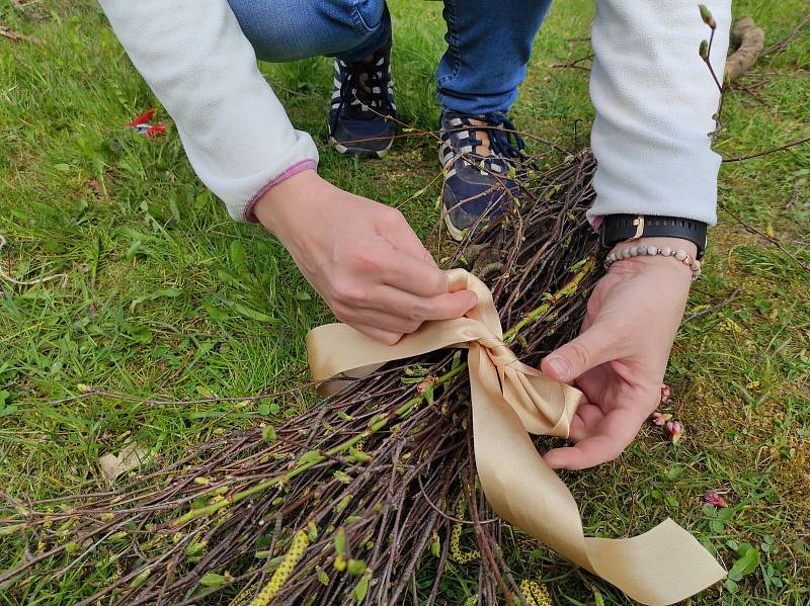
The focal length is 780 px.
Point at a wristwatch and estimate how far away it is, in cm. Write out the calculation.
Pixel: (652, 229)
Endpoints: (601, 227), (705, 232)
Apparent size = √((705 - 601)² + (232 - 227)²) = 104 px
Actual size ≈ 6.9 cm
Depth = focal length · actual size / apparent size = 780 · 6.9 / 104 = 51.8 cm
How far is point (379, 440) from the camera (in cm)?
51.8
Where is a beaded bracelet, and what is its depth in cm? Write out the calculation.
Pixel: (654, 252)
Endpoints: (608, 255), (700, 262)
Apparent size = √((700 - 608)² + (262 - 255)²) = 92 px
Actual size ≈ 6.2 cm
Depth = focal length · actual size / apparent size = 780 · 6.2 / 92 = 52.6 cm
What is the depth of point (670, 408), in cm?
62.6
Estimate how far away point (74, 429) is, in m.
0.61
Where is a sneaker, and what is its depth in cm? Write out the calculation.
Pixel: (478, 169)
Endpoints: (463, 239), (485, 114)
Apparent size = √((485 - 463)² + (239 - 114)²) = 127 px
Actual size ≈ 12.6 cm
Depth = focal length · actual size / apparent size = 780 · 12.6 / 127 = 77.4 cm
